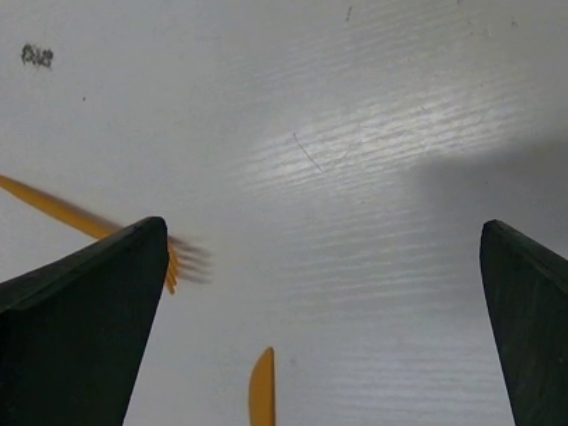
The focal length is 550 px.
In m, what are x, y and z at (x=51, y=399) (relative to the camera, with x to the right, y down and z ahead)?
(-0.039, 0.031, 0.100)

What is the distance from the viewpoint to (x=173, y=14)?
26.9cm

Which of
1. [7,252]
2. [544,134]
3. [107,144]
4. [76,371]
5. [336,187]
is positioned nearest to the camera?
[76,371]

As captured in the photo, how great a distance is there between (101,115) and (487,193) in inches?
8.33

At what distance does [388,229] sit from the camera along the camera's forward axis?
22.7 cm

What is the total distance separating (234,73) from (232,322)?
4.82 inches

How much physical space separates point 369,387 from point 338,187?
3.51 inches

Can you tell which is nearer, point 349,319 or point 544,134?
point 544,134

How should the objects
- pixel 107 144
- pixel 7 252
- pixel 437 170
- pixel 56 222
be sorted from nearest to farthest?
1. pixel 437 170
2. pixel 107 144
3. pixel 56 222
4. pixel 7 252

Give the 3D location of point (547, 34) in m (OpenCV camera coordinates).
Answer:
(0.092, -0.062, 0.179)

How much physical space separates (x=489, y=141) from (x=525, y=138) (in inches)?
0.50

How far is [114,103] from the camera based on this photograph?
0.30 meters

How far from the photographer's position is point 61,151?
334mm

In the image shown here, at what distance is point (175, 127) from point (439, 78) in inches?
5.45

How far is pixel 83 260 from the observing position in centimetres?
11.4

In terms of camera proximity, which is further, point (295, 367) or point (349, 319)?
point (295, 367)

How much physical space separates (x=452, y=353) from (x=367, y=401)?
0.05m

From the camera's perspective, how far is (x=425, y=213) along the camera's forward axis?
0.22m

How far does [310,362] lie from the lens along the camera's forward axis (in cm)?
26.3

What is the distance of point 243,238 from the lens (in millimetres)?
271

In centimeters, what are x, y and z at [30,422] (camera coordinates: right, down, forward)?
(-3.9, 3.3, 9.4)

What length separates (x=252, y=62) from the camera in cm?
24.9

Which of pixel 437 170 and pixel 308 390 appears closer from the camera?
pixel 437 170
